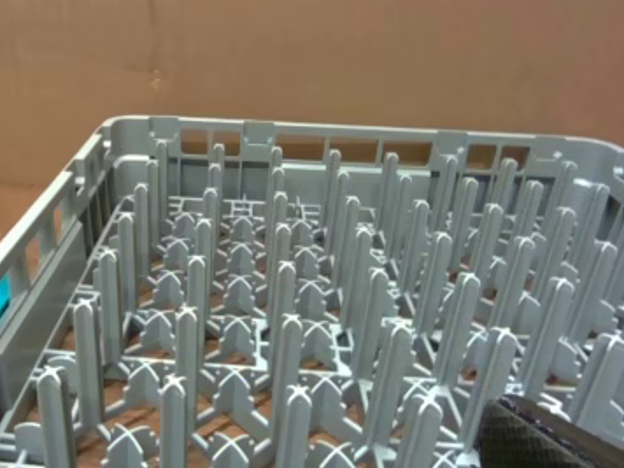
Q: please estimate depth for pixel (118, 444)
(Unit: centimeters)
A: 28.1 centimetres.
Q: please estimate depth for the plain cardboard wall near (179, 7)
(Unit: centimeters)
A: 53.9 centimetres.
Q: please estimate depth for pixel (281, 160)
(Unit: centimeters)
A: 56.5 centimetres.
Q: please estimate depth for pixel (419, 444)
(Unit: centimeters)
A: 25.6 centimetres.
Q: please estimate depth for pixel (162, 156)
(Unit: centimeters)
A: 54.5 centimetres.
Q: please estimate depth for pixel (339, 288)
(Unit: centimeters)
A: 48.8 centimetres.
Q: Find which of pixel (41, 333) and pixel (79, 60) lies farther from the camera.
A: Pixel (79, 60).
